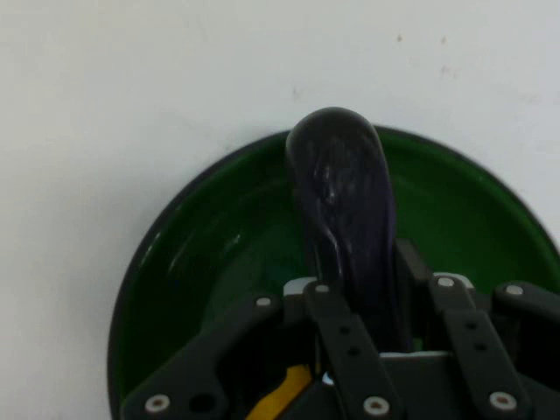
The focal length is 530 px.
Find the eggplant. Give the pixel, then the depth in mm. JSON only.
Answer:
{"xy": [345, 218], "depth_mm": 183}

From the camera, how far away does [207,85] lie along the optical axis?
28.5cm

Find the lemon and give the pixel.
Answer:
(284, 395)

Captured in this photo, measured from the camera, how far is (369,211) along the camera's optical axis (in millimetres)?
185

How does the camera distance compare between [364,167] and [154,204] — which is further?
[154,204]

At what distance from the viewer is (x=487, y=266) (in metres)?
0.253

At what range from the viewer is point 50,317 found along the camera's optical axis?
0.262 metres

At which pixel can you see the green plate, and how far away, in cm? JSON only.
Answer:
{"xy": [192, 263], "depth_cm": 25.7}

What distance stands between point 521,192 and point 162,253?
17.9 cm

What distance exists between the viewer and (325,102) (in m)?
0.280

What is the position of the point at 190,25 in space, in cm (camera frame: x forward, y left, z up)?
(29.1, 4.9, 10.0)

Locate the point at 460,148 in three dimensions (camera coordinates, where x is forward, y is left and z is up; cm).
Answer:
(27.3, -9.2, 3.1)

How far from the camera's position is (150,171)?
276 millimetres

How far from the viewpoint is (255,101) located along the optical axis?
0.282 meters

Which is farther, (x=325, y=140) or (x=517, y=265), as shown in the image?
(x=517, y=265)

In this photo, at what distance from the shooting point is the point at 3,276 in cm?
26.7

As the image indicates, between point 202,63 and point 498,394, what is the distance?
0.775ft

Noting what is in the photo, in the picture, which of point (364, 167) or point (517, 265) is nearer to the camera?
point (364, 167)

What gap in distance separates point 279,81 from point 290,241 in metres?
0.088

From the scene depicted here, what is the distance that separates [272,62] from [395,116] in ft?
0.237
